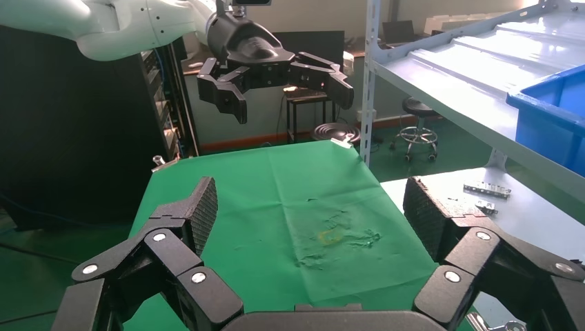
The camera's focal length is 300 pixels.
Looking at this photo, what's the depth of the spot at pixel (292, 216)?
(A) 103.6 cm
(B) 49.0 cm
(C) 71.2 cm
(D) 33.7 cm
(C)
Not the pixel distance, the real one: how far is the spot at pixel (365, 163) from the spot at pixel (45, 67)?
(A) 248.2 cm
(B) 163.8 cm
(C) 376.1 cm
(B)
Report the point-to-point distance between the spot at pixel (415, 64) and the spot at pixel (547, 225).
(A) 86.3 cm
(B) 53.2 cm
(B)
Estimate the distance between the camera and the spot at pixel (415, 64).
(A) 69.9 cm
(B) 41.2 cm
(A)
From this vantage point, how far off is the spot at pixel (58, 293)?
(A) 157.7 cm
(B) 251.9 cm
(A)
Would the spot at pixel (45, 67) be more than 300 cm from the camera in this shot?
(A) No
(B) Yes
(A)
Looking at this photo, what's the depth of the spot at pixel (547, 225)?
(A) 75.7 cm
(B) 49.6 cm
(A)
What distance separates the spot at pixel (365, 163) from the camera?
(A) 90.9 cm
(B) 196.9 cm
(A)
